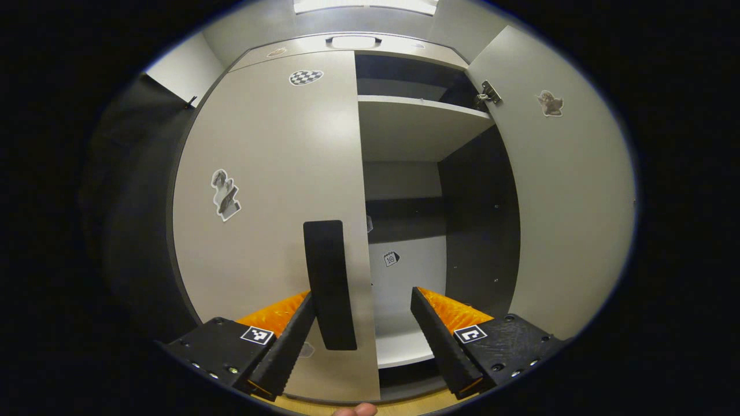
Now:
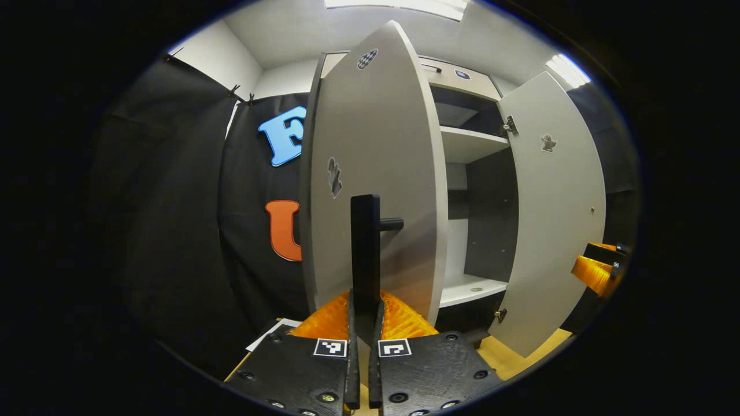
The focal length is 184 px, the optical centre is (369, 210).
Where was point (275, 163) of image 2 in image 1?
hidden
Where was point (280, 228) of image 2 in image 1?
hidden
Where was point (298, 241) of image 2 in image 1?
hidden
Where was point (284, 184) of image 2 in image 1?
hidden
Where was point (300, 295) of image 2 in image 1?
hidden
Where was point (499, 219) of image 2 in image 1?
[488, 232]
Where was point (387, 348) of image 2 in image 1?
on the gripper
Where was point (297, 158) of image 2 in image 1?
hidden
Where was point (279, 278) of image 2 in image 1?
hidden
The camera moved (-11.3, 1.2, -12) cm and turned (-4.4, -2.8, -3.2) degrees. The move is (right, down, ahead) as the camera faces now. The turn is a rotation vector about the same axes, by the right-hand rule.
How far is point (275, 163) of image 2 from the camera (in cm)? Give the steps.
Same point in image 1: hidden, so can't triangulate
Depth by eye ≈ 66.2 cm
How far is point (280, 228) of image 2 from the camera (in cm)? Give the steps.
Same point in image 1: hidden, so can't triangulate
Depth by eye ≈ 64.9 cm
